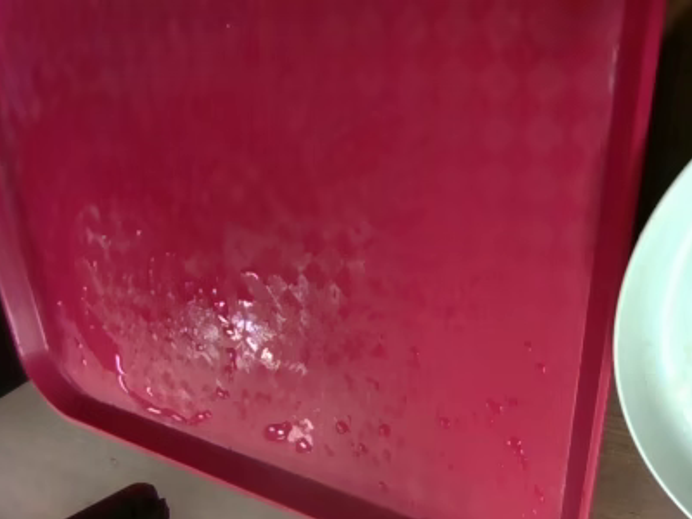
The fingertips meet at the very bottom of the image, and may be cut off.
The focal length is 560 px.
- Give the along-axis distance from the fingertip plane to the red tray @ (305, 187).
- I'd say 18.9 cm.
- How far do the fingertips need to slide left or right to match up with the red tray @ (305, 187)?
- 5.9 cm left.
